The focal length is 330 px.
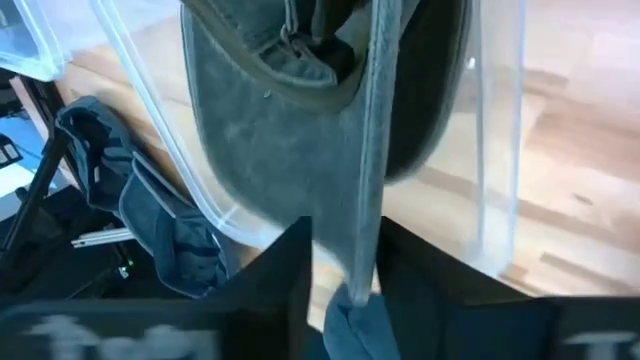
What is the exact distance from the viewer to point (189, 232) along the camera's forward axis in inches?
20.31

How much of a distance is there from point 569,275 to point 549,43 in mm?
202

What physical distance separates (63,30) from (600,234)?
41.9cm

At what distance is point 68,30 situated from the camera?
22.0cm

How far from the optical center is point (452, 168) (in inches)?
11.16

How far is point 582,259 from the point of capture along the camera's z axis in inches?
10.60

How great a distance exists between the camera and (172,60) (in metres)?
0.378

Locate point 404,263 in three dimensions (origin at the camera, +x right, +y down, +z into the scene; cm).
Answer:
(2.1, 2.0, 7.9)

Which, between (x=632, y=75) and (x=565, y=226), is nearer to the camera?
(x=632, y=75)

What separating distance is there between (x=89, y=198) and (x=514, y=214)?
2.080 ft

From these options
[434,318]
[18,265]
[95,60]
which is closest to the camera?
[434,318]

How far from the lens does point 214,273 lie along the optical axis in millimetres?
496

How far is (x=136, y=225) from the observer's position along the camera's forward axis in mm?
534

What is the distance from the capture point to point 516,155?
9.86 inches

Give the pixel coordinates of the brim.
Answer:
[365,161]

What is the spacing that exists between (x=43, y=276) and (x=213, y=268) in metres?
0.472

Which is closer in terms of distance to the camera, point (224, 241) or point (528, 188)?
point (528, 188)

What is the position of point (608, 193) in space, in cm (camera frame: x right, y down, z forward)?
(21.1, 1.0, 23.4)
